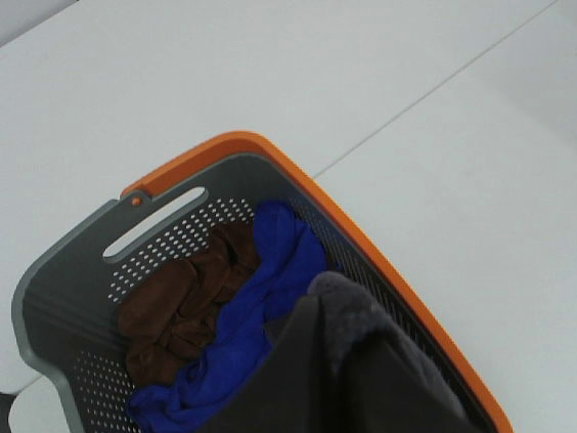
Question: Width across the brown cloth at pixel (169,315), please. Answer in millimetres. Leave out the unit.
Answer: 85

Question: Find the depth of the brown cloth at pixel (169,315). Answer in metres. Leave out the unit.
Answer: 0.524

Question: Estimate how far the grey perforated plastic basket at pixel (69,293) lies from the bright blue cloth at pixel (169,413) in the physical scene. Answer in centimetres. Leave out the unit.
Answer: 14.6

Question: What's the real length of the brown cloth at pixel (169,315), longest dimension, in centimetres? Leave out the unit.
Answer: 17.7

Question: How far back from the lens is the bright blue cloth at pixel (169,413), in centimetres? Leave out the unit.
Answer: 47.9

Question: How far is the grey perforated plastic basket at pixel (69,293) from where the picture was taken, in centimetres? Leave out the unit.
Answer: 47.1

